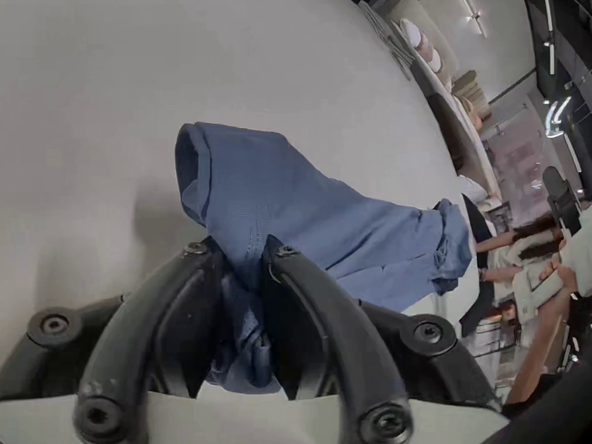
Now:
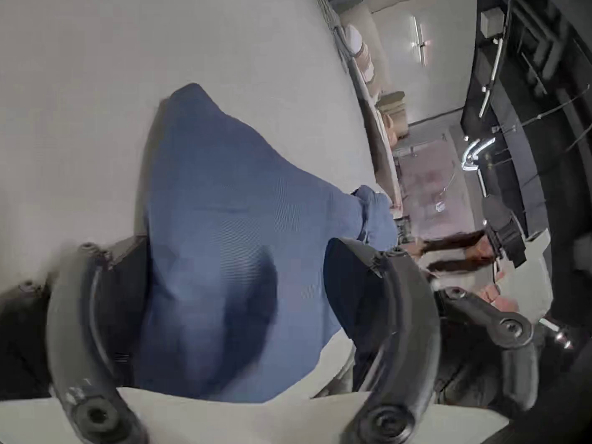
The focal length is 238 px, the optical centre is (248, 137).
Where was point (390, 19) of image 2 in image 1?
[438, 1]
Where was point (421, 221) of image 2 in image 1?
[520, 205]
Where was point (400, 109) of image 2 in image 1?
[476, 89]
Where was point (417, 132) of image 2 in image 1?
[499, 109]
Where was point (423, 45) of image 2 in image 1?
[477, 16]
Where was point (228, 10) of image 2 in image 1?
[301, 100]
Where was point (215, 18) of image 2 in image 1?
[296, 113]
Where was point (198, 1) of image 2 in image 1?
[283, 107]
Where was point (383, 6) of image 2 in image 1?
out of view
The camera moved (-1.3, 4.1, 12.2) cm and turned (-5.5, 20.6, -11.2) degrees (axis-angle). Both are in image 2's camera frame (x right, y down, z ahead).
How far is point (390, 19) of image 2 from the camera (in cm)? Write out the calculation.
Same point in image 1: (438, 1)
Lens distortion: too large to triangulate
Estimated depth ≈ 272.7 cm
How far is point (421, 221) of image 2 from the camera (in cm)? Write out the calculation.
Same point in image 1: (520, 205)
Lens distortion: too large to triangulate
Estimated depth ≈ 536.9 cm
